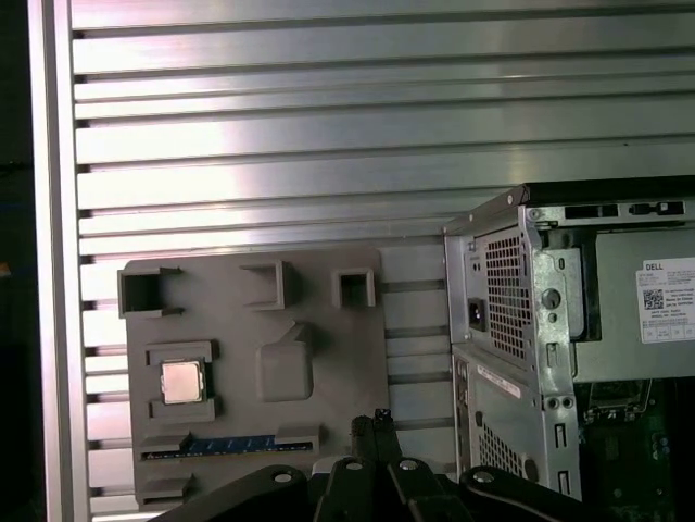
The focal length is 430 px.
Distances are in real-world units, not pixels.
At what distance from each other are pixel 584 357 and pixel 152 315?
291 mm

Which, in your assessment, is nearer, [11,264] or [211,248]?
[211,248]

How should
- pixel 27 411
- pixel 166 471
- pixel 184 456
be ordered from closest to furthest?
pixel 184 456 → pixel 166 471 → pixel 27 411

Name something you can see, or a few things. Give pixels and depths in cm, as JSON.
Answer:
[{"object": "cpu", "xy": [181, 381], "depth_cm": 34.9}]

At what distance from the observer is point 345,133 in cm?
38.0

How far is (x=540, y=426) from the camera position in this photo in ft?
0.670

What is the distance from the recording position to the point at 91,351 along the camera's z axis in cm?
37.1

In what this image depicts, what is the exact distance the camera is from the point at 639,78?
388 millimetres

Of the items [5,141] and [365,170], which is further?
[5,141]

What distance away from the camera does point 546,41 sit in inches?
15.22

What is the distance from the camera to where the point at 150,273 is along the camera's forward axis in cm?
32.8

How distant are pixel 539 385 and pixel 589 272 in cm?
6.0

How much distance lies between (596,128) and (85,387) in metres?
0.508

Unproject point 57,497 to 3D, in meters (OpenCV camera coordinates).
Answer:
(-0.249, 0.198, 0.364)

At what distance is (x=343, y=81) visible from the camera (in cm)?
38.2

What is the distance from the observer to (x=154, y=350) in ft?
1.169

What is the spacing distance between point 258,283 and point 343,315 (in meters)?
0.077

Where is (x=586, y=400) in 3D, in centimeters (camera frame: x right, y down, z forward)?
(19.8, 11.1, 35.2)
